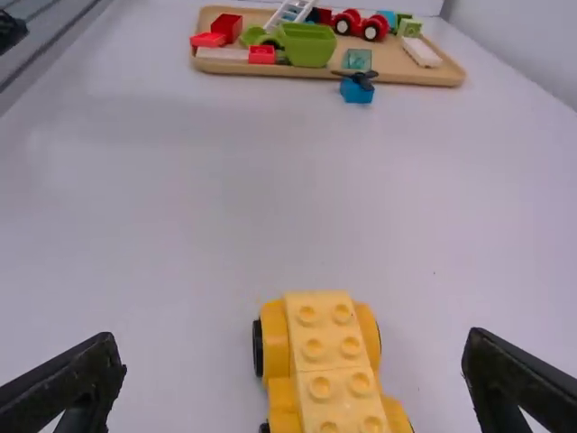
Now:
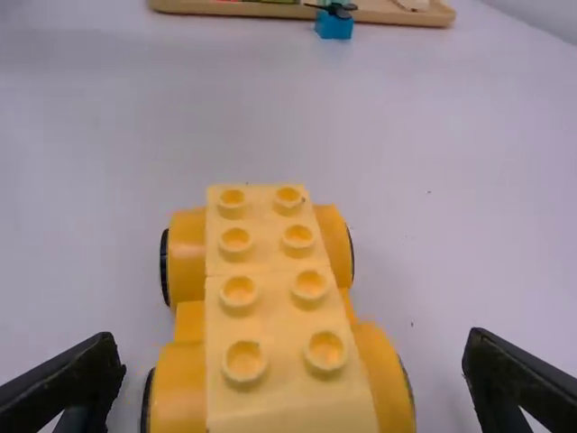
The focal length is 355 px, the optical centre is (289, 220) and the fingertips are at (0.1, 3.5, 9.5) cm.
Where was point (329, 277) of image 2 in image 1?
[371, 375]
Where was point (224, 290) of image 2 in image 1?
[312, 386]
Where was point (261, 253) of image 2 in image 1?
[329, 357]
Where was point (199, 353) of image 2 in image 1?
[295, 421]
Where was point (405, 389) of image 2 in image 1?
out of view
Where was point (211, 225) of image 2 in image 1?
[294, 332]
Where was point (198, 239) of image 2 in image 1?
[282, 332]
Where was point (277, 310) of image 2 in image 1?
[342, 399]
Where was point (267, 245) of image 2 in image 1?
[332, 351]
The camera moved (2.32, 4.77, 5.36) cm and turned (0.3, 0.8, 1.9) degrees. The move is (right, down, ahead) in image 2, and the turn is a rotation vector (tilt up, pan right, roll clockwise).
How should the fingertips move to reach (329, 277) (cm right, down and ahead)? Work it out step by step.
Same point in image 1: (371, 375)
Lens distortion: small
With the camera's turn undone = (371, 375) rotated by (-0.3, -0.8, -1.9) degrees = (371, 374)
Shift in y = 374 - 277 = 97 px
Pixels from centre = 374 - 220 = 154 px
Depth = (focal length · move down - pixels from centre · move ahead) / shift = (355 · 4.77 - 154 · 5.36) / 97 = (1693.35 - 825.44) / 97 = 867.91 / 97 = 8.9 cm
Right of the camera = (x - centre x) · depth / focal length = (329 - 289) · 8.9 / 355 = 1.0 cm
Down from the camera = (y - centre y) · depth / focal length = (277 - 220) · 8.9 / 355 = 1.4 cm
From the fingertips = (right, down, depth) - fingertips = (1.0, 1.4, 8.9) - (0.1, 3.5, 9.5) = (0.9, -2.1, -0.6) cm
Between the fingers? no
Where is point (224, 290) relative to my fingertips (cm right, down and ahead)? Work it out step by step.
Same point in image 1: (312, 386)
Lens distortion: small
With the camera's turn undone = (312, 386) rotated by (-0.3, -0.8, -1.9) degrees = (313, 387)
Shift in y = 387 - 290 = 97 px
Pixels from centre = 387 - 220 = 167 px
Depth = (focal length · move down - pixels from centre · move ahead) / shift = (355 · 4.77 - 167 · 5.36) / 97 = (1693.35 - 895.12) / 97 = 798.23 / 97 = 8.2 cm
Right of the camera = (x - centre x) · depth / focal length = (224 - 289) · 8.2 / 355 = -1.5 cm
Down from the camera = (y - centre y) · depth / focal length = (290 - 220) · 8.2 / 355 = 1.6 cm
From the fingertips = (right, down, depth) - fingertips = (-1.5, 1.6, 8.2) - (0.1, 3.5, 9.5) = (-1.6, -1.9, -1.3) cm
Between the fingers? no
